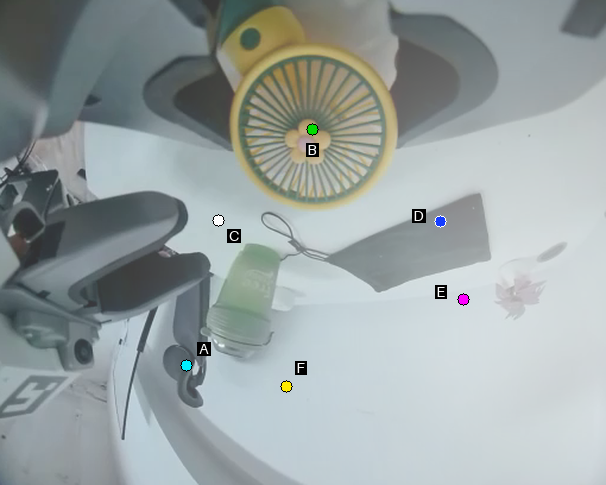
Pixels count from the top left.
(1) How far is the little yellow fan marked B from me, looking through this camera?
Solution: approx. 7.8 cm
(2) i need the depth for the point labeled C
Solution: approx. 22.9 cm
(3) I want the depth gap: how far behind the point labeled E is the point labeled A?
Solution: approx. 9.9 cm
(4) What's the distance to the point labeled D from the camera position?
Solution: approx. 15.4 cm
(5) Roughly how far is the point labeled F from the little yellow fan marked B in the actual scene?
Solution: approx. 66.5 cm
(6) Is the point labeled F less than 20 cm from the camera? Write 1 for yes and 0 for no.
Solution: 0
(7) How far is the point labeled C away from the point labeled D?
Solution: approx. 26.4 cm
